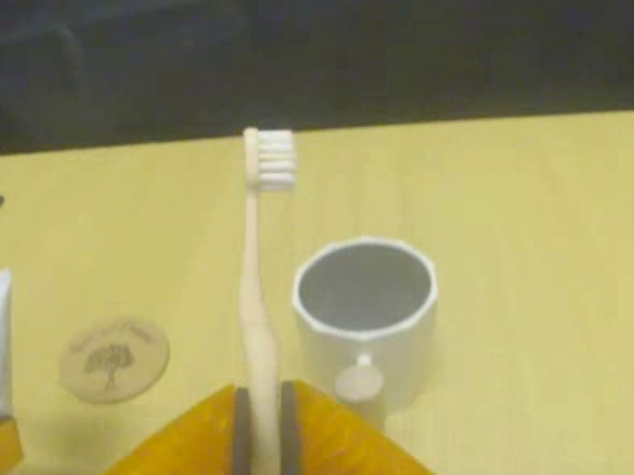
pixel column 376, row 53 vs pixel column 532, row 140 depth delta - 122mm.
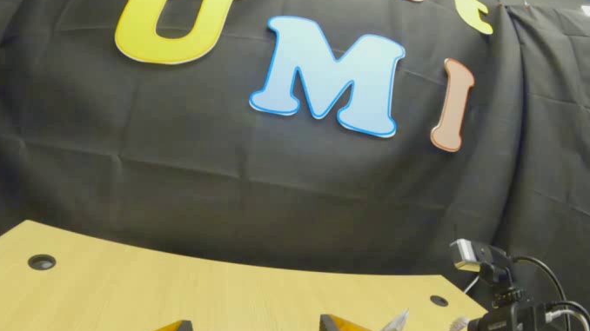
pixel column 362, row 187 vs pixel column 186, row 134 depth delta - 114mm.
